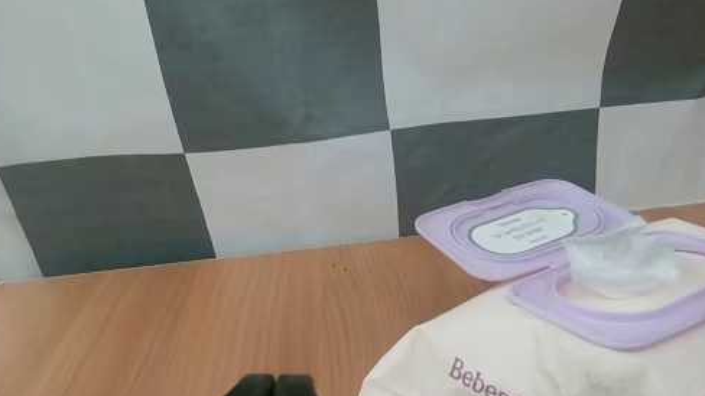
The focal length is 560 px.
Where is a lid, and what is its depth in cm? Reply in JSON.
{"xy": [503, 236], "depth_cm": 29.4}
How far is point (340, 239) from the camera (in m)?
0.456
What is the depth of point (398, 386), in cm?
24.7
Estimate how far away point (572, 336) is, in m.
0.215
